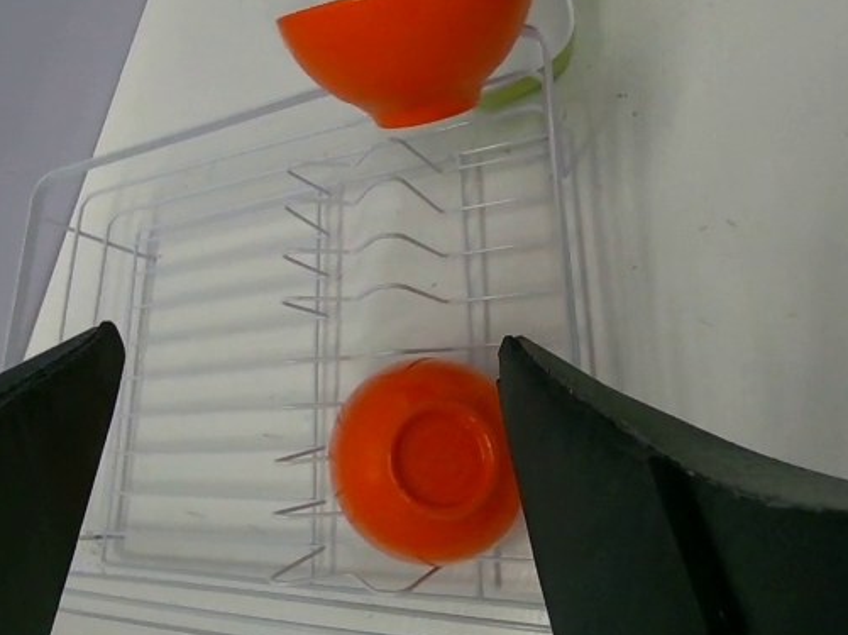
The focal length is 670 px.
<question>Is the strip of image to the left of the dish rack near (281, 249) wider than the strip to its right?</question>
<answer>no</answer>
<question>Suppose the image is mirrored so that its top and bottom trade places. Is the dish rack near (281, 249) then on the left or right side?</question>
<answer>left</answer>
